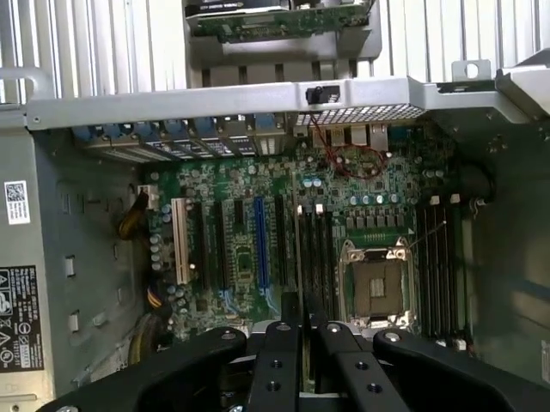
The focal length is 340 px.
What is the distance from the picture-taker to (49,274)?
20.8 cm

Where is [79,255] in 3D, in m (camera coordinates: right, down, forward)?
(-0.140, 0.033, 0.241)

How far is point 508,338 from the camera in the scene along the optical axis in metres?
0.287

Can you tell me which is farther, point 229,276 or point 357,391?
point 229,276

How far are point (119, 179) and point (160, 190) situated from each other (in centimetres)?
4.8

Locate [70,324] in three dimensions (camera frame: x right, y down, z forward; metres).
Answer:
(-0.137, 0.077, 0.225)

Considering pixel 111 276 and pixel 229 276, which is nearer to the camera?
pixel 111 276

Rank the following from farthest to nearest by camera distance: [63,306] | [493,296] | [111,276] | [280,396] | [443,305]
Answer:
1. [443,305]
2. [493,296]
3. [111,276]
4. [63,306]
5. [280,396]

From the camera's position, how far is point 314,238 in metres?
0.347

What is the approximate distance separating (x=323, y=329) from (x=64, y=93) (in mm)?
385

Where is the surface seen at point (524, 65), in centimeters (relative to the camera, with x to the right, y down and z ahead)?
(16.4, -9.5, 21.9)

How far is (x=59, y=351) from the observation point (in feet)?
0.697

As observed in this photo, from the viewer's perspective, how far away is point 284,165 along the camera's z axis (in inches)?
13.74

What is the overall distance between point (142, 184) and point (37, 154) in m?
0.148

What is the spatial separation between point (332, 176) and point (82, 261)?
23.6 cm

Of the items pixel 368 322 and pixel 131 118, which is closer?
pixel 131 118

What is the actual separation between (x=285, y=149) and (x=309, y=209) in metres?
0.069

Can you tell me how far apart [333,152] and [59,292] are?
0.860ft

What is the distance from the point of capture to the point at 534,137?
23.8cm

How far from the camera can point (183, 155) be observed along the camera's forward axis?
0.318 metres

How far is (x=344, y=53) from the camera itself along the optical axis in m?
0.361

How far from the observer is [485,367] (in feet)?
0.278

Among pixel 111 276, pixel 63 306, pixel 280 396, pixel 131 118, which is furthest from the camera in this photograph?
pixel 111 276
